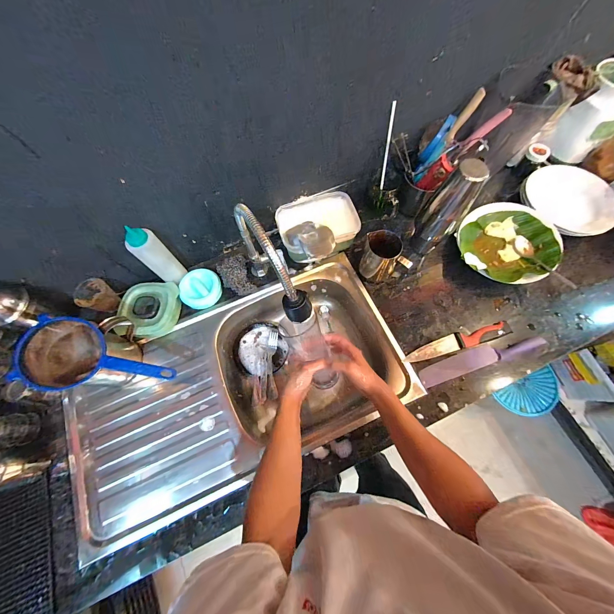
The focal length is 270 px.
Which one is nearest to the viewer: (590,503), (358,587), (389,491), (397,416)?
(358,587)

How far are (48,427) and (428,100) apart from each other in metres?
1.082

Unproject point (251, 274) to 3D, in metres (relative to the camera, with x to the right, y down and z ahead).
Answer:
(-0.144, -0.084, 0.690)

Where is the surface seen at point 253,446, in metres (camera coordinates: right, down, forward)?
(-0.116, 0.301, 0.575)

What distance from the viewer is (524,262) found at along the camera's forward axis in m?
0.649

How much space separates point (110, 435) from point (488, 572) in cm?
68.0

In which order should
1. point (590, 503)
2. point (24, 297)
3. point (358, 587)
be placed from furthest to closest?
point (590, 503), point (24, 297), point (358, 587)

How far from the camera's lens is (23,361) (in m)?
0.473

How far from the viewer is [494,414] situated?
1395 mm

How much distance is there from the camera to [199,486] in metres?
0.546

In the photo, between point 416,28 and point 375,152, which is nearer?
point 416,28

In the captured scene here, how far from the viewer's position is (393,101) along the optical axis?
0.552 m

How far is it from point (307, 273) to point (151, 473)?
0.553 m

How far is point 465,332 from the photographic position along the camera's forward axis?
63.3 centimetres

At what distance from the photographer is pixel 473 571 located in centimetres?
25.9

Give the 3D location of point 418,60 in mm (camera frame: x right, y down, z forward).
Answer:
(216, -477, 514)

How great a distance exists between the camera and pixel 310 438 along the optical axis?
566 mm

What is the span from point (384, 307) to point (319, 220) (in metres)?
0.278

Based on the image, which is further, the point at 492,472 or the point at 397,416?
the point at 492,472

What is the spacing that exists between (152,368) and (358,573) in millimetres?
462

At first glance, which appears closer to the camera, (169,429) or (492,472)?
(169,429)

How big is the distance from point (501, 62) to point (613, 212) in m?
0.474

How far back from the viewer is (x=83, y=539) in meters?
0.499
